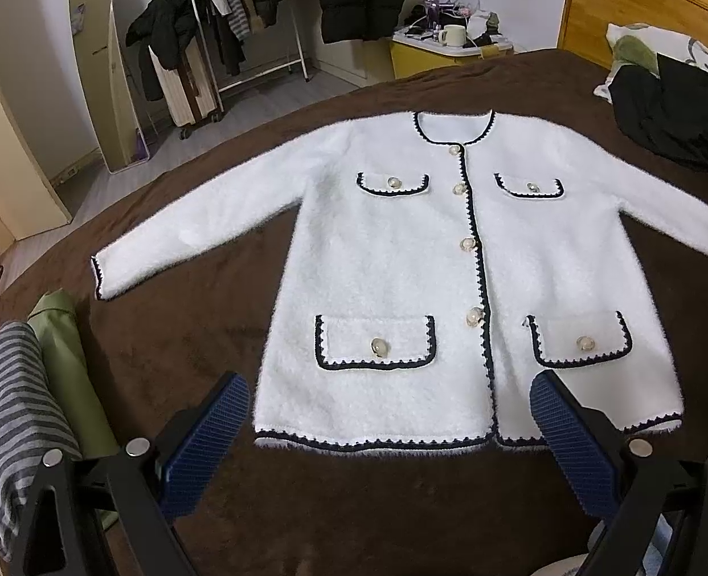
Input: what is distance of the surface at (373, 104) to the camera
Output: 26.0 inches.
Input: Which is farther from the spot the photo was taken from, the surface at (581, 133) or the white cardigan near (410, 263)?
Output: The surface at (581, 133).
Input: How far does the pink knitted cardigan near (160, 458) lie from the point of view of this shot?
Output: I can't answer that: there isn't a pink knitted cardigan in the photo.
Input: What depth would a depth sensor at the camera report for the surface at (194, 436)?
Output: 3.1 inches.
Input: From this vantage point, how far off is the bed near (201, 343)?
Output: 15.2 inches.
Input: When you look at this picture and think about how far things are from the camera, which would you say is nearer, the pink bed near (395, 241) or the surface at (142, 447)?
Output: There isn't a pink bed in this view.
